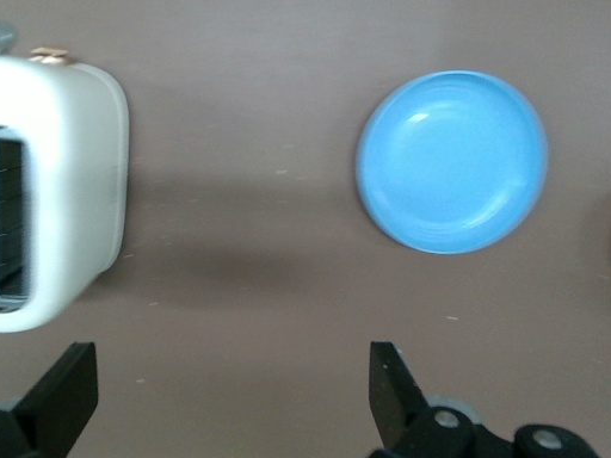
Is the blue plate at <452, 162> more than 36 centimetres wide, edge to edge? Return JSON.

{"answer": false}

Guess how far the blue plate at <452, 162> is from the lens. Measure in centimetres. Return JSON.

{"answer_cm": 51.0}

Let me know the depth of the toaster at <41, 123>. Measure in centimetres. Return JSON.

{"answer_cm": 34.2}

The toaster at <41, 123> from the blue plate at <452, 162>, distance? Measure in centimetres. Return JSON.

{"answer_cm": 41.2}

